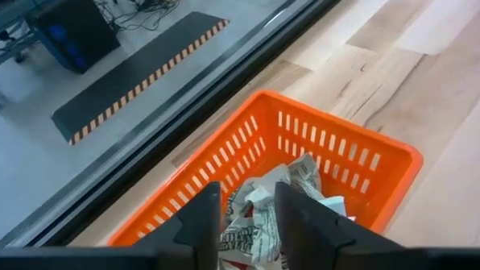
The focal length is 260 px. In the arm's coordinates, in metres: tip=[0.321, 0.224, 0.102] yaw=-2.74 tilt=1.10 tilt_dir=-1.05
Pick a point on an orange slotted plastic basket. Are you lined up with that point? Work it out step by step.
Orange slotted plastic basket: at (230, 157)
Where the gripper would land, going straight down: (265, 246)
Offset right in the picture ≈ -0.018 m
Offset up in the picture ≈ 0.066 m
Picture right, in the arm's axes = (cos(yaw), sin(yaw)) = (cos(-2.74), sin(-2.74)) = (-0.920, -0.391)
Picture up, in the arm's axes = (-sin(yaw), cos(yaw)) = (0.391, -0.920)
Move = offset right · picture right + offset up · picture up = -0.018 · (-0.920, -0.391) + 0.066 · (0.391, -0.920) = (0.042, -0.054) m
Goal = tip + move = (0.321, 0.224) + (0.042, -0.054) = (0.363, 0.170) m
Length of the move = √(0.042² + (-0.054)²) = 0.068 m
Lined up (within 0.02 m)? 0.068 ≥ 0.02, so no
